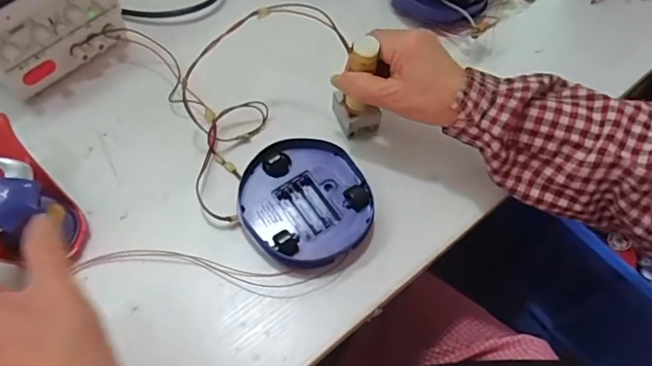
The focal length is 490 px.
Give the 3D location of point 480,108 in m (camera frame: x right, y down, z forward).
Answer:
(0.116, -0.056, 0.377)

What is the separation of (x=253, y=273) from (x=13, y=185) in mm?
190

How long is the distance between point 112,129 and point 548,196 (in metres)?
0.387

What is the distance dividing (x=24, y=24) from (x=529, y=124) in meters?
0.421

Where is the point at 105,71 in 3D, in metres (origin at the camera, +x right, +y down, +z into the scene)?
(-0.222, -0.112, 0.486)

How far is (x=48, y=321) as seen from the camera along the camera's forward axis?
0.839ft

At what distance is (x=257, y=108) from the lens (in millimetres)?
458

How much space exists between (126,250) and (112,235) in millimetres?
20

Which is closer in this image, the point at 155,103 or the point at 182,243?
the point at 182,243

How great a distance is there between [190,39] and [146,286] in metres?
0.289

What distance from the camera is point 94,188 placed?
0.420 metres

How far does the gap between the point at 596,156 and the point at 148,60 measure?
0.414 metres

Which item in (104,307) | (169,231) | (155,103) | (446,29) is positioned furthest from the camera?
(446,29)

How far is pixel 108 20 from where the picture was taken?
477 millimetres

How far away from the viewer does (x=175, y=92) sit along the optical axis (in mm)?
461

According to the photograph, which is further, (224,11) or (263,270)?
(224,11)

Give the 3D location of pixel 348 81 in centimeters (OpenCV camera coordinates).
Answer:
(1.9, -8.5, 41.2)

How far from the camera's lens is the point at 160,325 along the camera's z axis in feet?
1.201

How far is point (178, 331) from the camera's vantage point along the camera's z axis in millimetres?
366

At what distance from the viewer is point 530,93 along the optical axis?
0.372 metres

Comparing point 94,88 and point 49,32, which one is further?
point 94,88

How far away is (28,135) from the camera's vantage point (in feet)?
1.436

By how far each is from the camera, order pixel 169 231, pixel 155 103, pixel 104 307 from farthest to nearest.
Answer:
pixel 155 103 > pixel 169 231 > pixel 104 307
